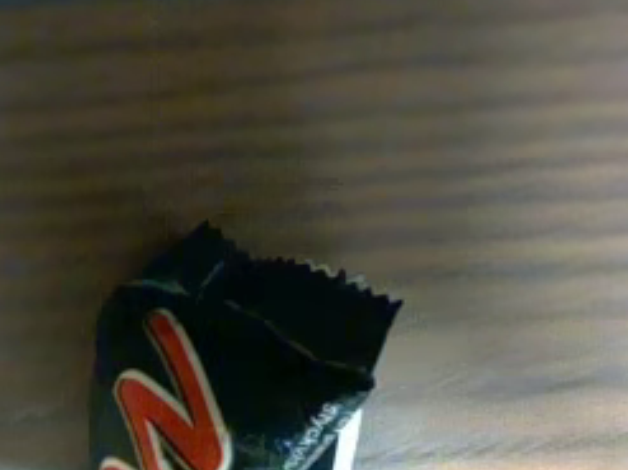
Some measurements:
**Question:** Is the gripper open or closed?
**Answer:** Can't tell; no gripper is visible.

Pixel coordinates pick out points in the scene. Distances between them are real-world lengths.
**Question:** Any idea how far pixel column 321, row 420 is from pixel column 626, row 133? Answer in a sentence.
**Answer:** It comes to 5.3 cm.

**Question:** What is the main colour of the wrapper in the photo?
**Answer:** The wrapper is mainly black.

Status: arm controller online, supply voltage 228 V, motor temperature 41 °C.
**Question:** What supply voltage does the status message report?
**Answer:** 228 V

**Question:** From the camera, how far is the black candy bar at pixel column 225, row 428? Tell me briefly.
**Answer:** Close to 8.1 cm.

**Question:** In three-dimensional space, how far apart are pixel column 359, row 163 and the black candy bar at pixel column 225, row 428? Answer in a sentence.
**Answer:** It's about 3.7 cm.

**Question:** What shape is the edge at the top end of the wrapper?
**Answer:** It is a jagged, zigzag edge.

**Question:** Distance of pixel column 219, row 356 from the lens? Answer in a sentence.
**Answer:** Pixel column 219, row 356 sits about 8.6 cm away.

